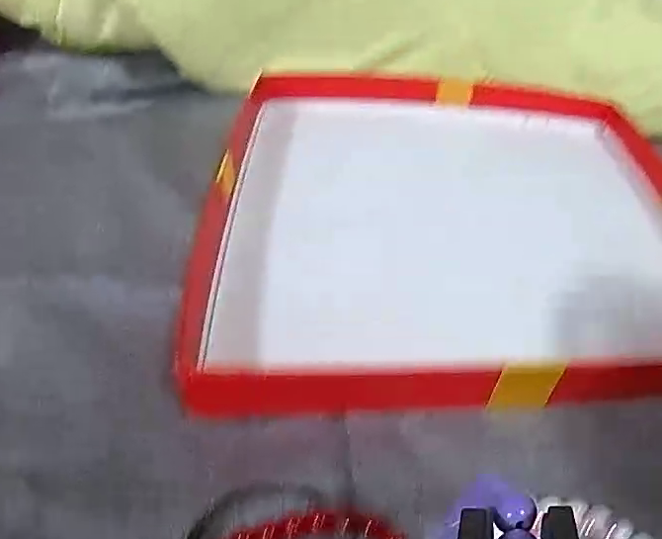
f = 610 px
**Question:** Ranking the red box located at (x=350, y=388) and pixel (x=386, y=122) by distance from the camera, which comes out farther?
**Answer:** pixel (x=386, y=122)

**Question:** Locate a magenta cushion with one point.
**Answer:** This image doesn't seem to have a magenta cushion in it.

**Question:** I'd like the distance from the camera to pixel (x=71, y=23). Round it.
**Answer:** about 0.43m

